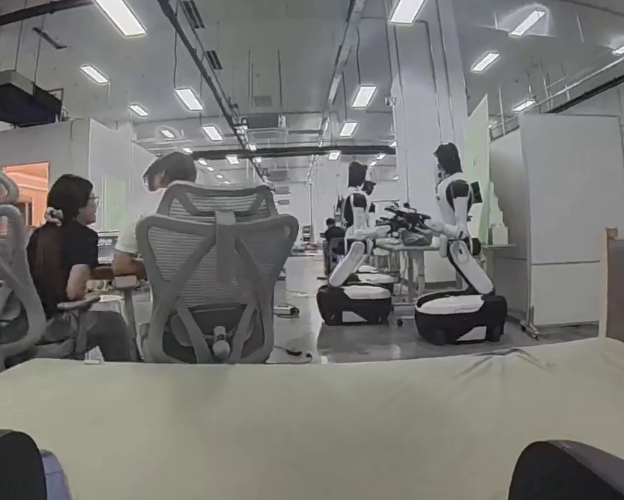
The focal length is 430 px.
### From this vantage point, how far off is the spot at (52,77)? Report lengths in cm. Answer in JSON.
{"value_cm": 620.7}

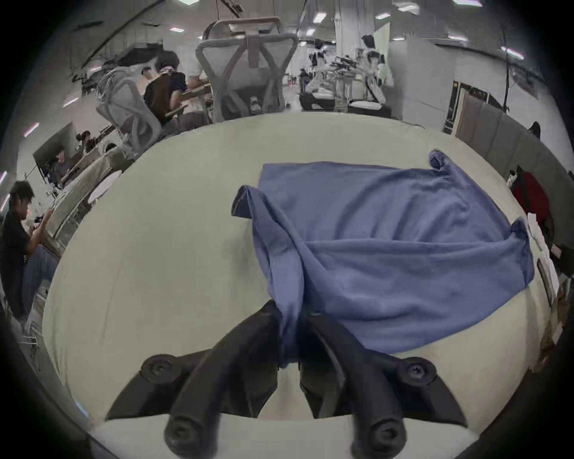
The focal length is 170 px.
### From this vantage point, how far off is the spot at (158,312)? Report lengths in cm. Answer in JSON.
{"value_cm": 15.4}

